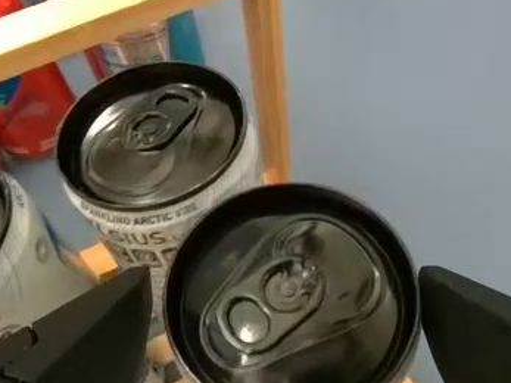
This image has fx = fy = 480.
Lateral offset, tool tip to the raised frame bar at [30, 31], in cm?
7.6 cm to the left or so.
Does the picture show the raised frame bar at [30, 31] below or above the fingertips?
The raised frame bar at [30, 31] appears above the fingertips in the picture.
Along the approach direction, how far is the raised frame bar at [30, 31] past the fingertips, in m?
Close to 0.061 m.
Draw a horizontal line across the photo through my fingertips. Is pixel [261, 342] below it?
Yes.
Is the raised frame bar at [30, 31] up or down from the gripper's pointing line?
Shift up.
